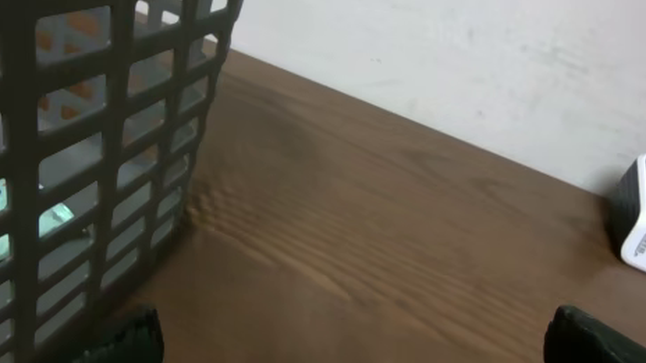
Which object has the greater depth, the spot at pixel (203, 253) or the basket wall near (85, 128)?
the spot at pixel (203, 253)
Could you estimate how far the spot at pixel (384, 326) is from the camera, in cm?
31.5 cm
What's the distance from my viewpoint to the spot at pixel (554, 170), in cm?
58.2 cm
